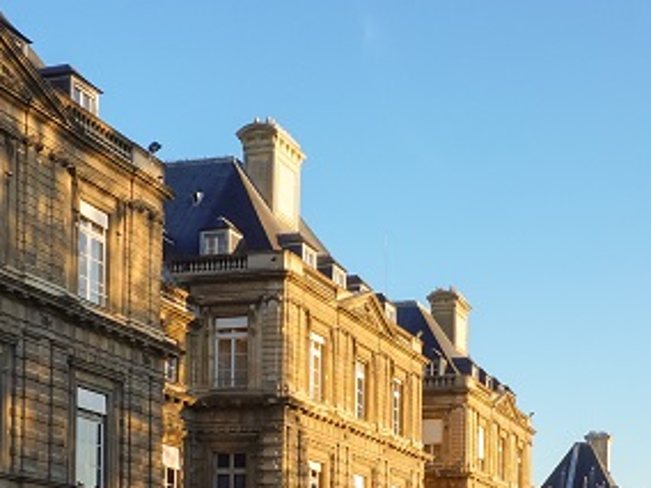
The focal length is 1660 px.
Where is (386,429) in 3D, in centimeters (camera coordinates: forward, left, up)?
(6751, -247, -755)

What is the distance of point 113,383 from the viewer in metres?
39.0

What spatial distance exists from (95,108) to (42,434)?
27.8 feet

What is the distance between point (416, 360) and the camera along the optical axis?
7278 centimetres

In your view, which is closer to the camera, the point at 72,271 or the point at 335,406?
the point at 72,271

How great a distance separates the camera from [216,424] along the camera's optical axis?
184 feet

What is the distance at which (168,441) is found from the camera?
54198 mm

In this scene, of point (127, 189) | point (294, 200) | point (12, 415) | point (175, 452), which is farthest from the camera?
point (294, 200)

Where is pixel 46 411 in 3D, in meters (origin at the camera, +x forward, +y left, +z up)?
(35.56, 5.98, -3.59)

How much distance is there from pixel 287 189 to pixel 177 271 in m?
9.34

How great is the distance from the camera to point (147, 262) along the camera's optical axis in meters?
41.3

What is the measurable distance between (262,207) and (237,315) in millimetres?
5952

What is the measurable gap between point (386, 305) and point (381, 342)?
1.91 meters

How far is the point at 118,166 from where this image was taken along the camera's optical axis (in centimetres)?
3983

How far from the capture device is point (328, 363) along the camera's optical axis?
60954 mm

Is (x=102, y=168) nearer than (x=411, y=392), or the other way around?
(x=102, y=168)

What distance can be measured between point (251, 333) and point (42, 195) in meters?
20.9

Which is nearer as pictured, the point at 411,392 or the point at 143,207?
the point at 143,207

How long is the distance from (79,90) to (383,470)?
32172 millimetres

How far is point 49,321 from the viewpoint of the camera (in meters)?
35.8

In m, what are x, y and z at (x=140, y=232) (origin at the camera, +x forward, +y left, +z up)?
(41.11, 4.57, 0.28)

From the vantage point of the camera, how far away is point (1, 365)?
33916 millimetres

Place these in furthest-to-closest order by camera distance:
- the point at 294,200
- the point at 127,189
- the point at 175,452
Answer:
the point at 294,200 → the point at 175,452 → the point at 127,189
